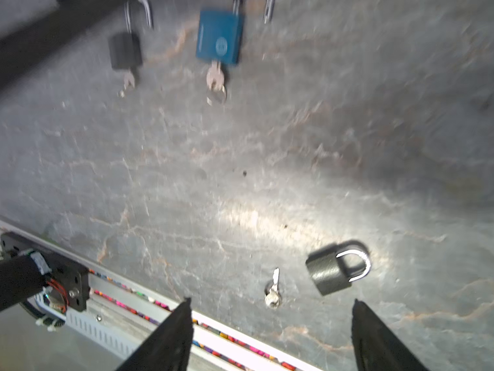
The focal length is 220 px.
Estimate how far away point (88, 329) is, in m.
0.342
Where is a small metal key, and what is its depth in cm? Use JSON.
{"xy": [273, 298], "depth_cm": 22.0}
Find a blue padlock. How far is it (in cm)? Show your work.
Pixel: (219, 37)
Edges: (198, 31), (241, 36)
Span in pixels = sqrt((241 - 198)^2 + (36 - 31)^2) = 43 px
True span ≈ 3.8 cm
Depth = focal length * true span / span in pixels = 220 * 3.8 / 43 = 19.4 cm
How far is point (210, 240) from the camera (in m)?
0.237
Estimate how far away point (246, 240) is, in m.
0.222
